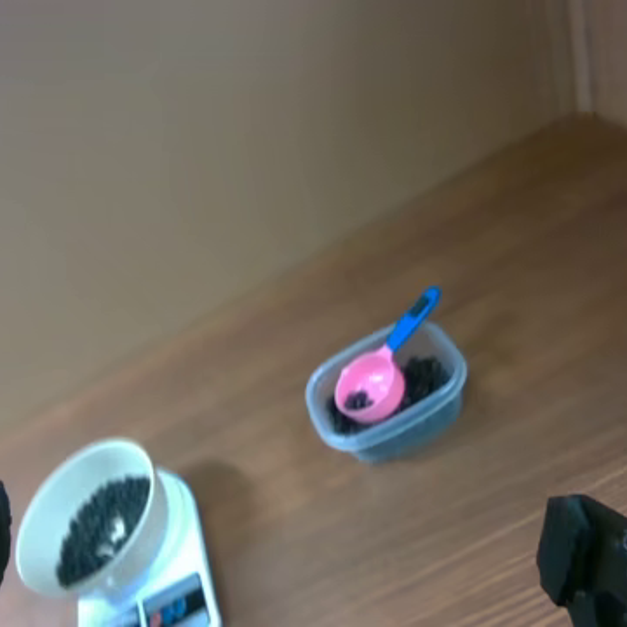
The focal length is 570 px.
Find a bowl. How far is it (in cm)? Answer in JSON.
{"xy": [108, 460], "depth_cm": 64.9}
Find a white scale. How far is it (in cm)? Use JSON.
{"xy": [171, 598], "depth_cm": 56.1}
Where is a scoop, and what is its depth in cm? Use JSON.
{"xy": [371, 382], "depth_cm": 61.2}
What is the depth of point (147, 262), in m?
0.825
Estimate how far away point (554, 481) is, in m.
0.504
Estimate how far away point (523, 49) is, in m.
0.799
